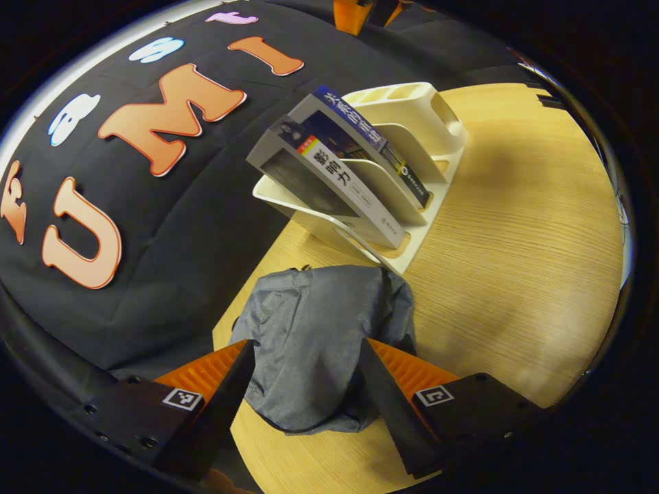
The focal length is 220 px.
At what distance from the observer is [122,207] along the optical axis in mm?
371

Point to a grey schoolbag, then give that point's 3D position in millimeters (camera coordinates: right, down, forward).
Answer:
[320, 340], at (-8, 125, 236)

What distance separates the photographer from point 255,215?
617 mm

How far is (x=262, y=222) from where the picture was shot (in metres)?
0.638

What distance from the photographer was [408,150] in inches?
10.77

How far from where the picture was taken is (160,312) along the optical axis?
1.668 feet

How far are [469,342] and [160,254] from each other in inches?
27.06

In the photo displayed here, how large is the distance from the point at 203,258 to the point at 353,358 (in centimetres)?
54.3

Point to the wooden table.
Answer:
[522,226]

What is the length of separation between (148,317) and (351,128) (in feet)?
2.523

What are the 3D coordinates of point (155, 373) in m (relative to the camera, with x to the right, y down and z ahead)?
(-0.602, 0.521, 0.464)

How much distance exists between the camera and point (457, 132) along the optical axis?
285 mm

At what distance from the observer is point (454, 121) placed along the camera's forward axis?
294 mm

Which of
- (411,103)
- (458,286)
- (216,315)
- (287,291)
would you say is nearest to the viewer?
(458,286)

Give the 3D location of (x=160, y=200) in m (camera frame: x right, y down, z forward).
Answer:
(-0.435, -0.146, 0.434)

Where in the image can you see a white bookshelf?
(412, 130)

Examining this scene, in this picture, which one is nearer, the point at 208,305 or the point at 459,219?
the point at 459,219

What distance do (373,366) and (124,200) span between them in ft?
2.133

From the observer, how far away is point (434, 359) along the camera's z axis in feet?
0.581
